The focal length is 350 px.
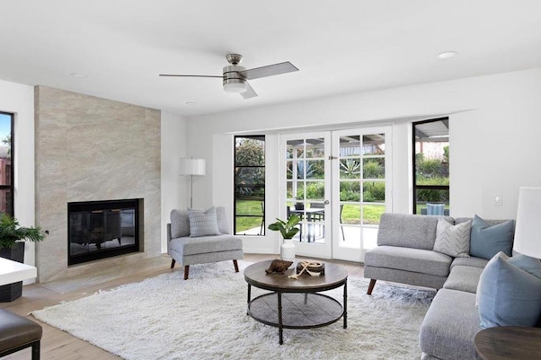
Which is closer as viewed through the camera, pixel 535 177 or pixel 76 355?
pixel 76 355

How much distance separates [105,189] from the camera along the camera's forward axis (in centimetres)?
508

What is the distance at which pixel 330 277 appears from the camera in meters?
2.93

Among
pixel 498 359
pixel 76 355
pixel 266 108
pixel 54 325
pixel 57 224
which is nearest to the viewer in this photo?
pixel 498 359

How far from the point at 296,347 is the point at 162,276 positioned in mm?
2462

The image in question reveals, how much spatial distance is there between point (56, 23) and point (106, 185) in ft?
9.37

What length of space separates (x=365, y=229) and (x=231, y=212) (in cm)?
231

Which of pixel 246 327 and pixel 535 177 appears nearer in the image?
pixel 246 327

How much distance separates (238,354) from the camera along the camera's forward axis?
8.13 ft

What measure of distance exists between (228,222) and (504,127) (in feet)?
13.0

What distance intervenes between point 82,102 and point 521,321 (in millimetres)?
5218

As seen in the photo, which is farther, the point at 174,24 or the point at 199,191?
the point at 199,191

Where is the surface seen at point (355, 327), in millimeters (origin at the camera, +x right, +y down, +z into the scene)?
(710, 1233, 2916)

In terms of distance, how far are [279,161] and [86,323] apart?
3715mm

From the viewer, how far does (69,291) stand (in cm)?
394

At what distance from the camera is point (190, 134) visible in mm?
6486

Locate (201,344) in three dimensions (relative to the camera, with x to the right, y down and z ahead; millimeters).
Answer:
(-522, 1250, 2642)

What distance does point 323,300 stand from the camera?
3.42 metres

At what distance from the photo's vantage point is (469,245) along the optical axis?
354cm

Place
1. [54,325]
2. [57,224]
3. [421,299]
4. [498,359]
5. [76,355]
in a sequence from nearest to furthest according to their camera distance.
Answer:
[498,359] < [76,355] < [54,325] < [421,299] < [57,224]

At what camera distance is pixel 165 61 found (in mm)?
3477

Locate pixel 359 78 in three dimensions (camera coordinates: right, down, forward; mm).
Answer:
(1050, -1193, 4115)

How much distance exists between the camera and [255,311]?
3148mm
